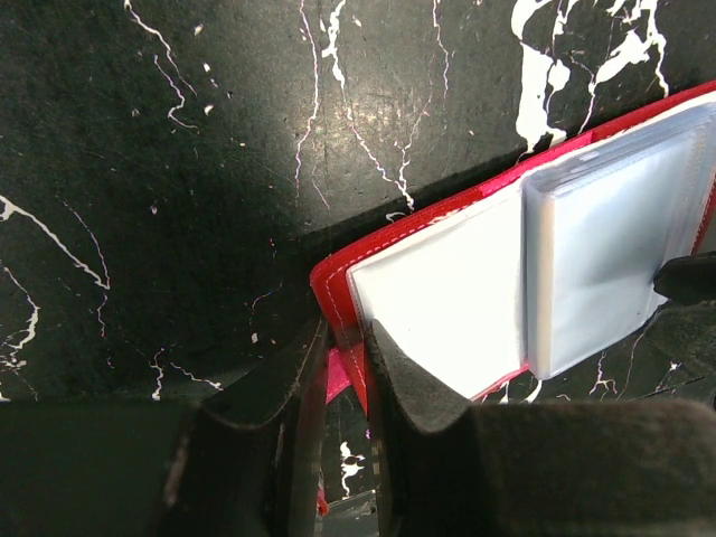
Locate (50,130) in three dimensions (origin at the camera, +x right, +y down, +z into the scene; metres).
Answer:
(-0.066, -0.031, 0.096)

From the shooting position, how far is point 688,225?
163mm

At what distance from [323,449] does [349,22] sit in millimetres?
159

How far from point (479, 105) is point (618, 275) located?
88 mm

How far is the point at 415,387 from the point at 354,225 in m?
0.06

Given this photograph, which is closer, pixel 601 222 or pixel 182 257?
pixel 182 257

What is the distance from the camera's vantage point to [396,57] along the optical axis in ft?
0.37

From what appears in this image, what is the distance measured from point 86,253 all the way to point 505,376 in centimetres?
16.3

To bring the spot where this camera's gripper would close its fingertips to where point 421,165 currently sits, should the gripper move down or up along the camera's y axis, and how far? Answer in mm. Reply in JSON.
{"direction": "up", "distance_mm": 50}

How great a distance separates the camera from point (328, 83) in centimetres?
11.0

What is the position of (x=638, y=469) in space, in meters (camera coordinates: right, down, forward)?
(0.021, 0.014, 0.031)

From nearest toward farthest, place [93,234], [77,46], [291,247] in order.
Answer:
1. [77,46]
2. [93,234]
3. [291,247]

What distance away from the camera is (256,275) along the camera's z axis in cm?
13.2

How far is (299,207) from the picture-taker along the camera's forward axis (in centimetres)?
12.5

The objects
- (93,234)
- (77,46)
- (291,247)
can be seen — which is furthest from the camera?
(291,247)

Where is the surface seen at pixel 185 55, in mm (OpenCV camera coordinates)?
(-37, -48, 97)

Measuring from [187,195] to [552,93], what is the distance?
11.0 cm

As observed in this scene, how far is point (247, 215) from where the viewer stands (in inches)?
4.76

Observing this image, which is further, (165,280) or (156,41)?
(165,280)

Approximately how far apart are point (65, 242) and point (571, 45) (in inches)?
5.83

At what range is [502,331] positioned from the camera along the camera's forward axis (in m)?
0.17

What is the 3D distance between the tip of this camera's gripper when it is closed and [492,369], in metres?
0.07

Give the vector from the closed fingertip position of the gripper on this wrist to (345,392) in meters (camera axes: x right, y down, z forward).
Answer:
(0.000, 0.028, 0.022)

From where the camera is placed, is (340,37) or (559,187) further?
(559,187)

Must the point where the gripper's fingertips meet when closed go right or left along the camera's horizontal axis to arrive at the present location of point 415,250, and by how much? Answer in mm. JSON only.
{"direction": "right", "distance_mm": 22}

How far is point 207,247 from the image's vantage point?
12.2cm

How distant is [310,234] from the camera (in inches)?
5.13
